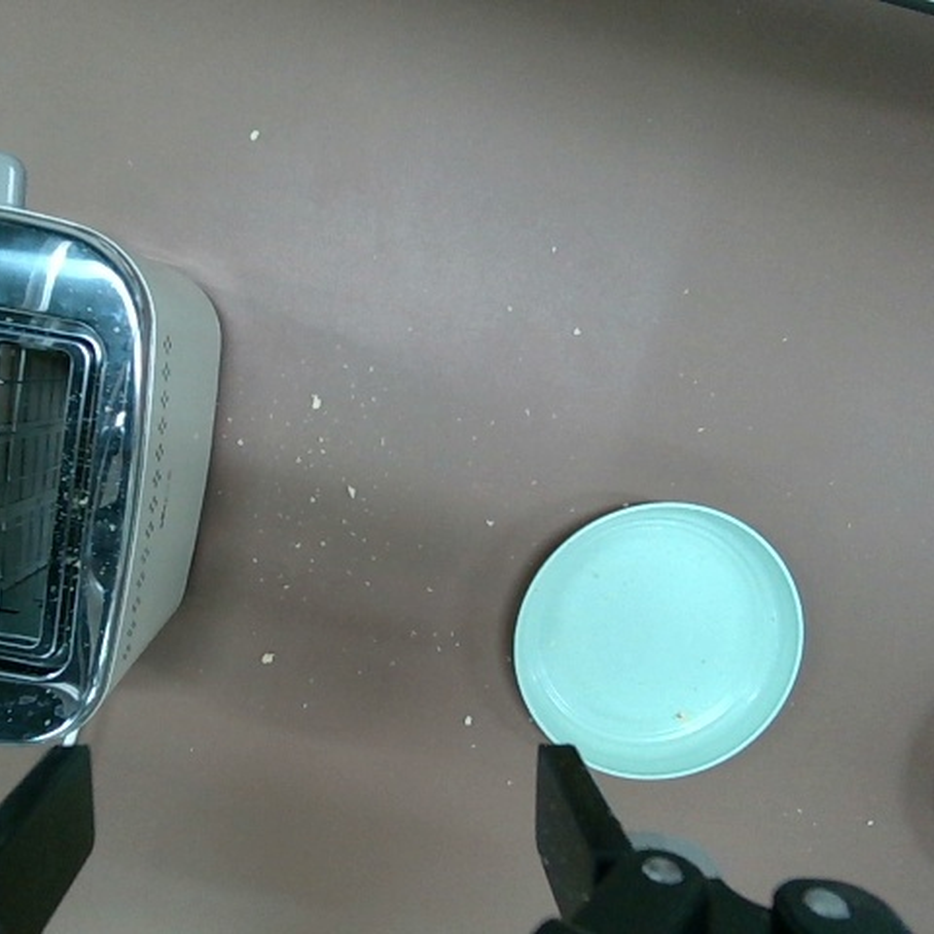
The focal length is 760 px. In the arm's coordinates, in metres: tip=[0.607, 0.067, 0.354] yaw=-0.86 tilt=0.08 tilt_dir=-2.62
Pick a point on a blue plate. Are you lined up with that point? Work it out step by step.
Blue plate: pixel (658, 637)
Spot straight below the gripper: (357, 478)
Error right in the image ≈ 0.209 m
Error up in the image ≈ -0.117 m
Image right, in the arm's axes = (cos(yaw), sin(yaw)) = (cos(-0.86), sin(-0.86)) = (0.652, -0.758)
Image up, in the arm's axes = (-sin(yaw), cos(yaw)) = (0.758, 0.652)
Move = error right × image right + error up × image up = 0.209 × (0.652, -0.758) + (-0.117) × (0.758, 0.652) = (0.048, -0.235) m
Target = tip + move = (0.607, 0.067) + (0.048, -0.235) = (0.655, -0.168) m
Length of the move = √(0.048² + (-0.235)²) = 0.240 m
Lined up (within 0.02 m)? 0.240 ≥ 0.02, so no
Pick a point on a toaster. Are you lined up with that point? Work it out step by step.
Toaster: pixel (74, 345)
Spot straight below the gripper: (357, 478)
Error right in the image ≈ -0.117 m
Error up in the image ≈ 0.093 m
Image right, in the arm's axes = (cos(yaw), sin(yaw)) = (cos(-0.86), sin(-0.86)) = (0.652, -0.758)
Image up, in the arm's axes = (-sin(yaw), cos(yaw)) = (0.758, 0.652)
Move = error right × image right + error up × image up = -0.117 × (0.652, -0.758) + 0.093 × (0.758, 0.652) = (-0.006, 0.149) m
Target = tip + move = (0.607, 0.067) + (-0.006, 0.149) = (0.601, 0.216) m
Length of the move = √((-0.006)² + 0.149²) = 0.149 m
Lined up (within 0.02 m)? 0.149 ≥ 0.02, so no
